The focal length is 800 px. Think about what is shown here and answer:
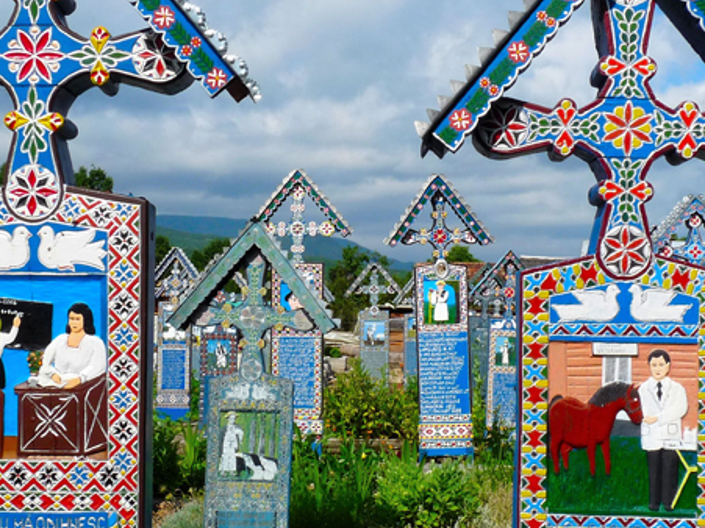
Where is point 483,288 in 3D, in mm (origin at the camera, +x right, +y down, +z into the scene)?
(2730, 515, 16516)

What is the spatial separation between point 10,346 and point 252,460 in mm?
2429

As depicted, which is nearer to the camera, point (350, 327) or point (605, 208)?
point (605, 208)

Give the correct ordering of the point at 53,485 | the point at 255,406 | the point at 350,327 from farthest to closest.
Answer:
the point at 350,327, the point at 255,406, the point at 53,485

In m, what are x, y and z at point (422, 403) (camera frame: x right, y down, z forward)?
(0.93, 1.85, 10.46)

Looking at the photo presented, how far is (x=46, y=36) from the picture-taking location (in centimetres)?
350

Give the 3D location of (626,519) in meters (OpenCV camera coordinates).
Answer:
(1.20, 1.12, 3.44)

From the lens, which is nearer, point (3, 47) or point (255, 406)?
point (3, 47)

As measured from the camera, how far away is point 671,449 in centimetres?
345

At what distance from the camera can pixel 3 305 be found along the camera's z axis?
3.40m

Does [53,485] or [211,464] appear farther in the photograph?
[211,464]

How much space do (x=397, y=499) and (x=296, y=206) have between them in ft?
19.3

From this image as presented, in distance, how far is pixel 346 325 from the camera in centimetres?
4611

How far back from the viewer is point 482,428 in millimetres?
11667

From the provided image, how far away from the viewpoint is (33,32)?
3.50m

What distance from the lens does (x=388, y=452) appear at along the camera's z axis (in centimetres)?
1057

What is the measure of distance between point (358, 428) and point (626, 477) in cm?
910

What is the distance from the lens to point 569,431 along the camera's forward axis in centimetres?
345

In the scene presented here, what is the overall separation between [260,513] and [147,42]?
3.30 meters

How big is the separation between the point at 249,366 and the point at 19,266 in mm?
2399

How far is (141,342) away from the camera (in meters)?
3.40

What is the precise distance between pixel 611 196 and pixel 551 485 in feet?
4.28

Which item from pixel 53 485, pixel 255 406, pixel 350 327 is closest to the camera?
pixel 53 485
